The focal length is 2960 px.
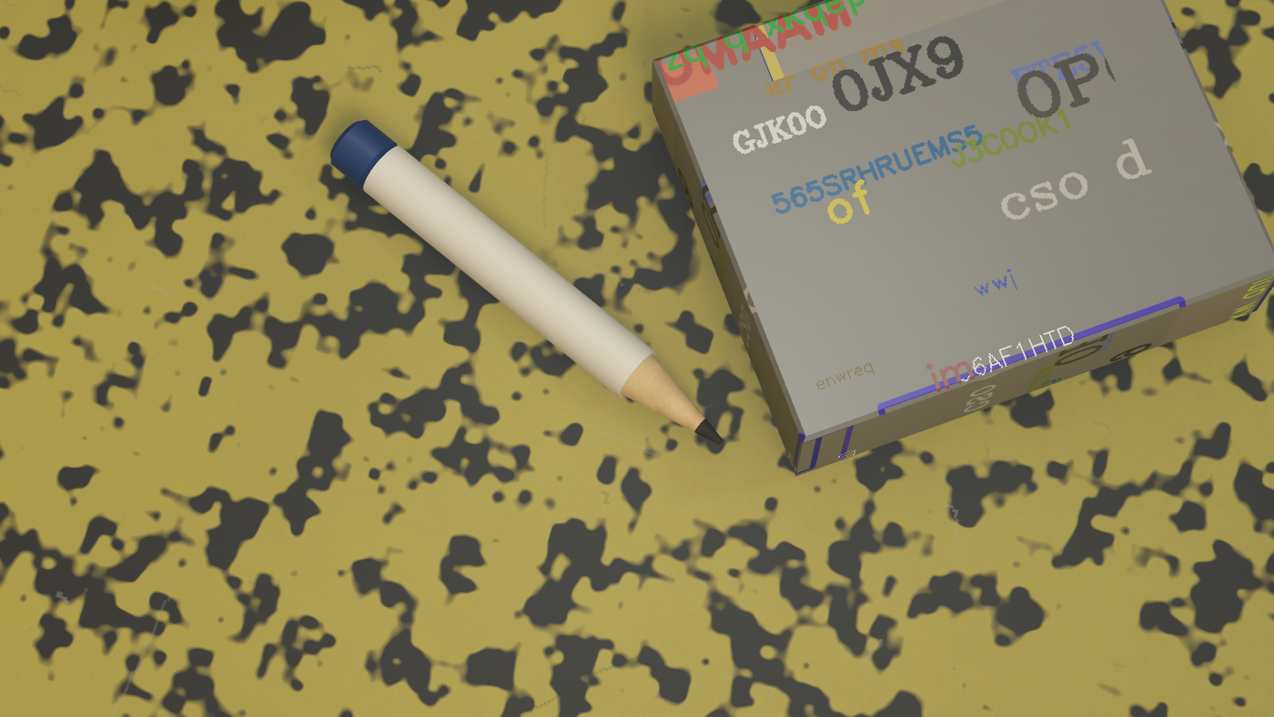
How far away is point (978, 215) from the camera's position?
0.510 meters

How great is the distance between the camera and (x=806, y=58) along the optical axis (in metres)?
0.518

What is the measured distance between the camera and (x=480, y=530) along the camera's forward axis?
1.713 feet

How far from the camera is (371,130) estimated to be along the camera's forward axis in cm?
53.3

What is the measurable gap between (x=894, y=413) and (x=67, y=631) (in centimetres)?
14.9

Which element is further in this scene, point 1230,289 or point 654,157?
point 654,157

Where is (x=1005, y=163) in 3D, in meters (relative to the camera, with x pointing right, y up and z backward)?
(0.064, 0.034, -0.513)

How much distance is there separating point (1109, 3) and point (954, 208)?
0.156ft

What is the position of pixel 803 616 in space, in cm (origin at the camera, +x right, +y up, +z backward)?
(2.9, -4.5, -51.8)

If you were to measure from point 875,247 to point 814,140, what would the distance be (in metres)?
0.022

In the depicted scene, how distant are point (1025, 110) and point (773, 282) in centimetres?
5.4

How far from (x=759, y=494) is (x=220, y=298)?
103 millimetres

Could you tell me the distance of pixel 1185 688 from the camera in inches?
20.25

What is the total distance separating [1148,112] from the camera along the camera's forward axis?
51.5 cm

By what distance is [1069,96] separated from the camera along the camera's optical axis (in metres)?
0.516

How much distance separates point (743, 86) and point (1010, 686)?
114mm

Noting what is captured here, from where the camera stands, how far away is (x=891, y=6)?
1.708 feet

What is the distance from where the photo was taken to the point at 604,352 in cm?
52.0

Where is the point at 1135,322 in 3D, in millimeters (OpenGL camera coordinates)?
(85, 6, -506)
